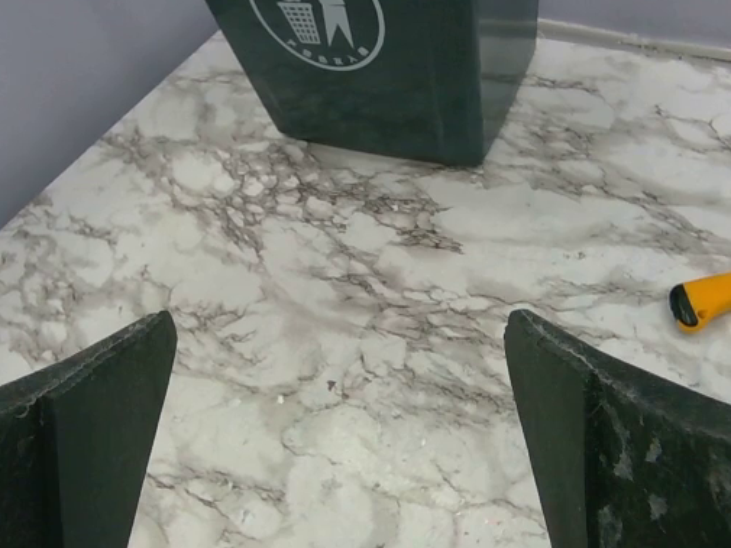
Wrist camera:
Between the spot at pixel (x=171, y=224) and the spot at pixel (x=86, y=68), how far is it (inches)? 12.2 inches
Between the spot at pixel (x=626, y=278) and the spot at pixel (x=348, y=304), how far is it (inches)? 9.5 inches
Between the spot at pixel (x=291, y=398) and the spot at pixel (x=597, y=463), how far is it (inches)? 16.2 inches
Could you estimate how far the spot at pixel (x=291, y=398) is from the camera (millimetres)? 486 millimetres
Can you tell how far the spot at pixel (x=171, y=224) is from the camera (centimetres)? 64.1 centimetres
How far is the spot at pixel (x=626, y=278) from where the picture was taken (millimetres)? 476 millimetres
